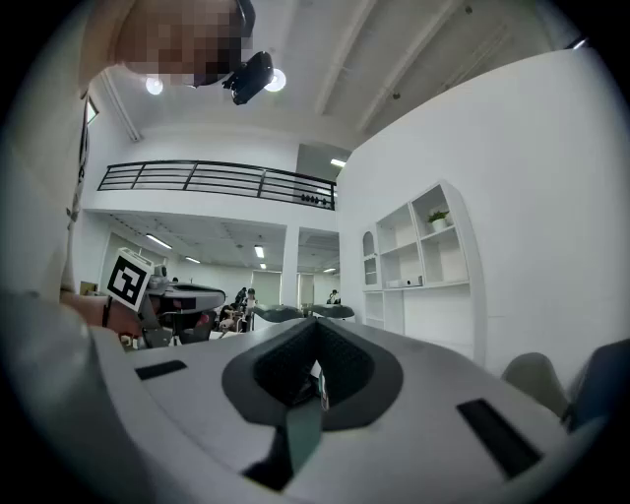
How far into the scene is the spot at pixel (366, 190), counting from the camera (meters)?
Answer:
2.051 meters.
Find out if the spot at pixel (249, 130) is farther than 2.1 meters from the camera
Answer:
yes
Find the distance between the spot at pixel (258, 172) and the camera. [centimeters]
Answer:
It's roughly 294.5 centimeters from the lens.
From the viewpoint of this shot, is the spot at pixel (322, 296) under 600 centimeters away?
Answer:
no
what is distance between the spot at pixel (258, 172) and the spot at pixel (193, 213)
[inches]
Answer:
Approximately 62.1 inches.
